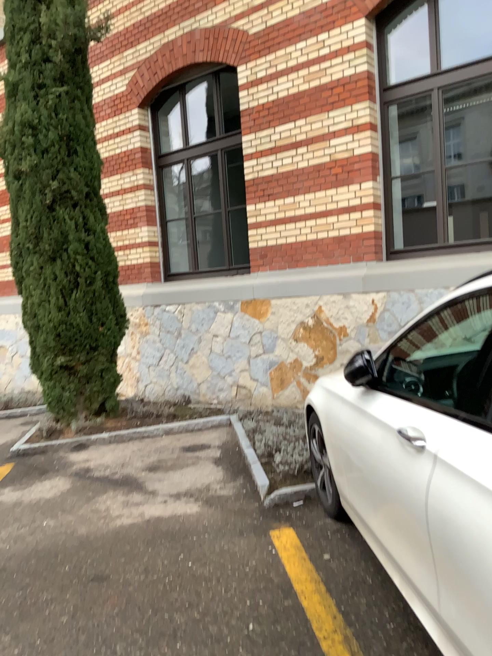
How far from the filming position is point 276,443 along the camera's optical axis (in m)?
4.37

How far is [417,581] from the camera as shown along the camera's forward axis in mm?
1850

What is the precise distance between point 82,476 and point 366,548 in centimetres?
269

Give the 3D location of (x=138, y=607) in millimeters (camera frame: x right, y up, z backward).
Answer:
(-511, -1373, -2604)

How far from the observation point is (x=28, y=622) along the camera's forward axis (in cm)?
256

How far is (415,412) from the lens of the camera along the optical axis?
6.26 ft

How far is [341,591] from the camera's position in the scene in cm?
256

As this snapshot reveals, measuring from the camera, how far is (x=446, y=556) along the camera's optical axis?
4.98 ft

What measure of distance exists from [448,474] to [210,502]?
2597 millimetres

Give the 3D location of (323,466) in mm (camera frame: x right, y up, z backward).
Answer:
(466, -870, -3246)

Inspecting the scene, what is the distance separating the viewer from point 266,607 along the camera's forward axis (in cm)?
251

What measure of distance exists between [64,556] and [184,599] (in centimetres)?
97

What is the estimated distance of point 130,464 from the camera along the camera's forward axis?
192 inches

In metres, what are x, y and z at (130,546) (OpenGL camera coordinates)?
(-0.69, -1.35, -3.26)

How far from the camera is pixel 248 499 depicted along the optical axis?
3.82 meters
